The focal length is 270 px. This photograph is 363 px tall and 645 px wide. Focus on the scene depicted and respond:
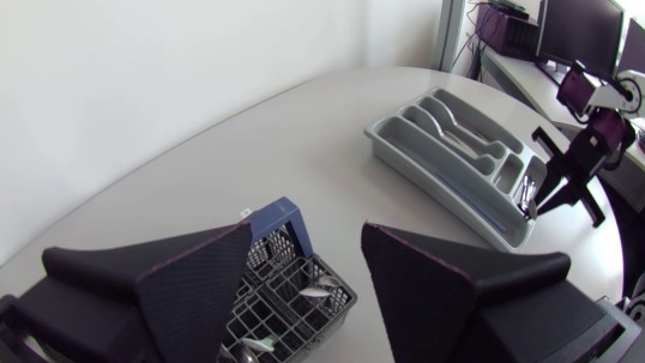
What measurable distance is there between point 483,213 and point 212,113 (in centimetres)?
61.8

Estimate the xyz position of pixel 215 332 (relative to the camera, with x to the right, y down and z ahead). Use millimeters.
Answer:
(-35, 52, 77)

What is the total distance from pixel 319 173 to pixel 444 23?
64.5 centimetres

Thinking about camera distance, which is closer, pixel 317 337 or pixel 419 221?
pixel 317 337

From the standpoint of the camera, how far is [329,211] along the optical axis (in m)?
0.442

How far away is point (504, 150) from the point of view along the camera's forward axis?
46.7 centimetres

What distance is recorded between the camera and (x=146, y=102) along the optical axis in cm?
46.0

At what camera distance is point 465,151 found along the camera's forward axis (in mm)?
499

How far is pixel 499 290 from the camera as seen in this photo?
44mm

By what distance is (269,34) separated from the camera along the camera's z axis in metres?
0.571

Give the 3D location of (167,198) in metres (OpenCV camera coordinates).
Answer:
(-0.293, 0.036, 0.456)

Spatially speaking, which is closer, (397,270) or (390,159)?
(397,270)

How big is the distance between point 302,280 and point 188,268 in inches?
7.86

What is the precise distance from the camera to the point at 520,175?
42.8 centimetres

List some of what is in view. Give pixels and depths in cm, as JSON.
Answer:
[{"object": "basket", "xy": [294, 313], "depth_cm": 22.1}]

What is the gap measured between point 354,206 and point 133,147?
482 mm

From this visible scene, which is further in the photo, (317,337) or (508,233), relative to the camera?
(508,233)

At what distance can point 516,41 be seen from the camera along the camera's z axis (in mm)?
874
